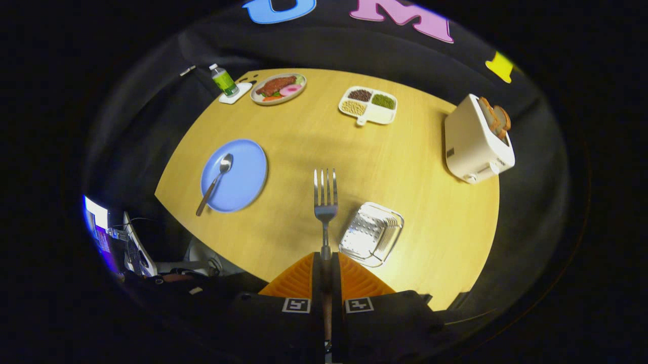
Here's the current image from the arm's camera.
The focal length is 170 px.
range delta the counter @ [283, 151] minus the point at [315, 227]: 66 mm
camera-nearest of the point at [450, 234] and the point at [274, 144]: the point at [450, 234]
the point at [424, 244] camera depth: 283 mm
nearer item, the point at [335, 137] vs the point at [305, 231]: the point at [305, 231]
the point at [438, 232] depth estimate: 284 mm
